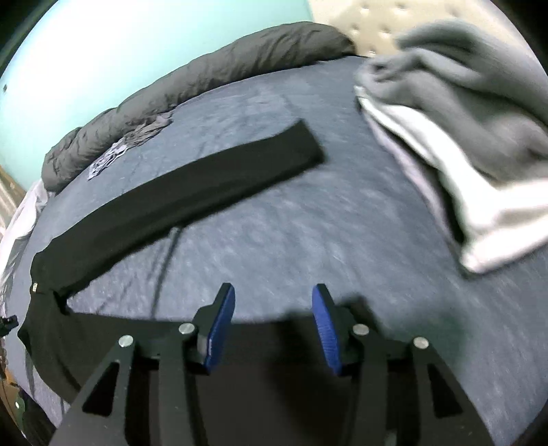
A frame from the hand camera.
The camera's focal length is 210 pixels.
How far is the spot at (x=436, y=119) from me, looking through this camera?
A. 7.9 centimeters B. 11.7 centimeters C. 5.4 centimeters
B.
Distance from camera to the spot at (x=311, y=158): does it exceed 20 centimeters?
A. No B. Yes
B.
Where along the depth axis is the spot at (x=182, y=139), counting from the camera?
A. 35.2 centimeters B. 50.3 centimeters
B.
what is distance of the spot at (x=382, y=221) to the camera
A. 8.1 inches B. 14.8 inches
A.
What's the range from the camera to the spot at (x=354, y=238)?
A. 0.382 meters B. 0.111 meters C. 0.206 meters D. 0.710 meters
C.
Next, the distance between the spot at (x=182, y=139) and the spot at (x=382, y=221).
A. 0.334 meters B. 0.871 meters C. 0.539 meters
C.
